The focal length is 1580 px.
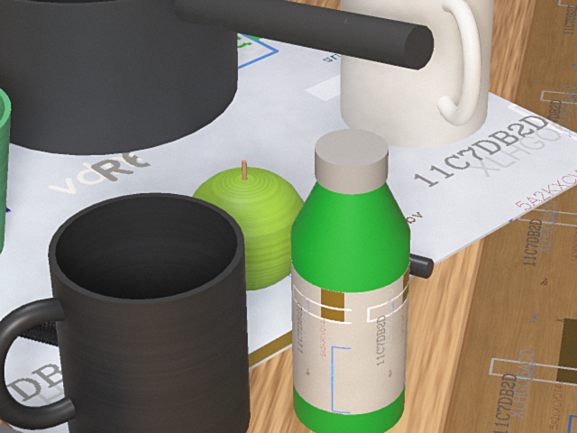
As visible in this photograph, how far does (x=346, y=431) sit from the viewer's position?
69.2 centimetres

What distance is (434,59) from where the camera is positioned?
2.848 ft

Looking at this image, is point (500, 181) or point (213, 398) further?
point (500, 181)

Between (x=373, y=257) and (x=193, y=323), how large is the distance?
0.08m

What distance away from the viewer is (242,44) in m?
1.01

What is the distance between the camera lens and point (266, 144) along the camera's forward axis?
904 mm

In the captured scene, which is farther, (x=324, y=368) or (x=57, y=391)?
(x=57, y=391)

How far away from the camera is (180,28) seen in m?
0.87

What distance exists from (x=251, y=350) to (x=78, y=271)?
103 millimetres

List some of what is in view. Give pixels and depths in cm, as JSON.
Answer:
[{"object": "mug", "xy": [430, 90], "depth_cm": 87.9}]

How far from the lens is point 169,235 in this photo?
2.289 feet

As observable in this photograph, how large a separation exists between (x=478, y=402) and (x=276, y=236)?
143.5cm

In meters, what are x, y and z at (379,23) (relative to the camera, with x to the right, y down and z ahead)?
(0.044, -0.093, 0.762)

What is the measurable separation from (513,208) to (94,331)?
0.962ft

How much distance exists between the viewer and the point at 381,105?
89.0 centimetres

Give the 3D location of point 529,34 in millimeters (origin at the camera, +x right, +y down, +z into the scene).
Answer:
(158, -119, 1036)

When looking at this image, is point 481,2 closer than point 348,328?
No

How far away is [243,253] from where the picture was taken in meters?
0.65
